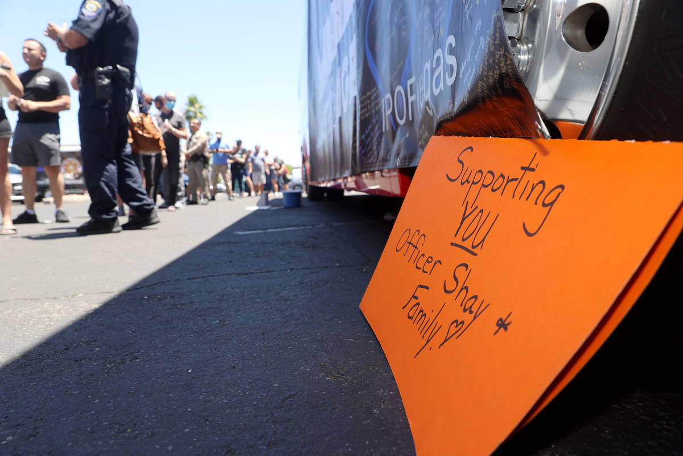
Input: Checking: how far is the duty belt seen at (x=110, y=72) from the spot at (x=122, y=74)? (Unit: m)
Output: 0.09 m
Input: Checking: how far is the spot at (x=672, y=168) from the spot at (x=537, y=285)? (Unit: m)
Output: 0.47 m
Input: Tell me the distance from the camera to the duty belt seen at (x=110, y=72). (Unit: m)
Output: 4.23 m
